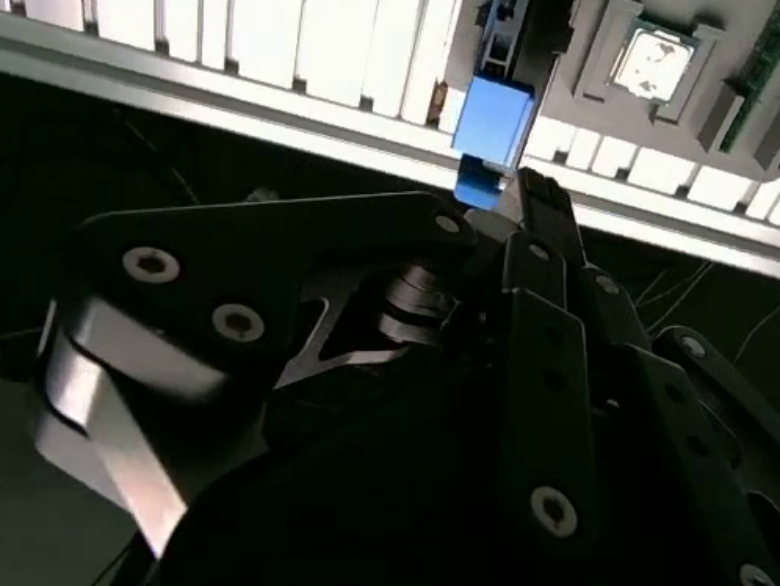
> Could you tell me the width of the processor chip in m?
0.034 m.
